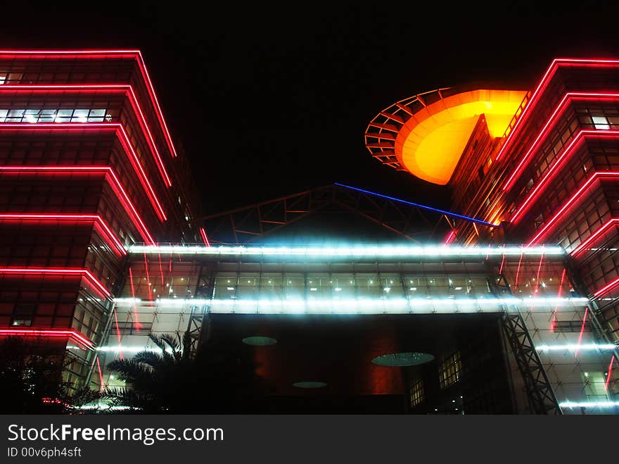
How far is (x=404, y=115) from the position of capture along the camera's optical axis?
65.2 m

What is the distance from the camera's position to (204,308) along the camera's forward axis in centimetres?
3638

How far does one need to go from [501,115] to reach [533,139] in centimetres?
1562

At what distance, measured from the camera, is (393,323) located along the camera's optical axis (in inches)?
1464

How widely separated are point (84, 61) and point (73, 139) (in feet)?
31.9

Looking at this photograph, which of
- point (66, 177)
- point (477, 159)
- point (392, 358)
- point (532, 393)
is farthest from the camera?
point (477, 159)

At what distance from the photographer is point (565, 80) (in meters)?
41.6

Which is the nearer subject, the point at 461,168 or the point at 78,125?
the point at 78,125

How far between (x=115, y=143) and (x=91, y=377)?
64.4 ft

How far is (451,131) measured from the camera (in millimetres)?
65625

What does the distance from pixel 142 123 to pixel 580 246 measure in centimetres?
4159

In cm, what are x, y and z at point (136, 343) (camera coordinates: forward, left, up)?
(3519, 1334, -858)

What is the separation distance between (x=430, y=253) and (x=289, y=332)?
14.5 m

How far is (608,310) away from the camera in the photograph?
1361 inches

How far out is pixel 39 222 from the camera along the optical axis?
118 feet

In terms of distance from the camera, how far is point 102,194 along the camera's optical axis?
3734 centimetres

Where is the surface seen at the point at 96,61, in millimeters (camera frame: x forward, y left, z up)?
(44781, 20911, 16729)

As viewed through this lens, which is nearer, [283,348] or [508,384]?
[508,384]

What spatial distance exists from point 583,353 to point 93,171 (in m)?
41.1

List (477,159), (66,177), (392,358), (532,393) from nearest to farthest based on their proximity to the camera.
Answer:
(532,393) < (66,177) < (392,358) < (477,159)

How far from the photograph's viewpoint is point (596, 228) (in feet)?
118

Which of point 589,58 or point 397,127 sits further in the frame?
point 397,127
